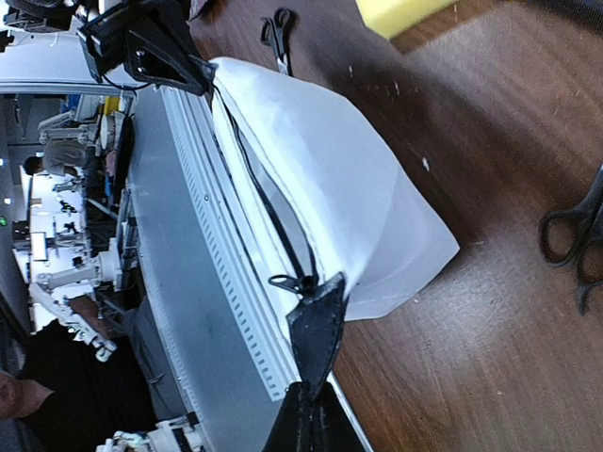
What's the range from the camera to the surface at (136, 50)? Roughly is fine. ~8 inches.
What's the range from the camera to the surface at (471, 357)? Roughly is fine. ~7 inches.
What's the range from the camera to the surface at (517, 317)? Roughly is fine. ~6 inches.
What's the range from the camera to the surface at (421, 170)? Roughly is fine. ~8 inches.
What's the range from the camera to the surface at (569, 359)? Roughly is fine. ~5 inches.
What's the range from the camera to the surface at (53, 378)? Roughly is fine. ~27 inches.
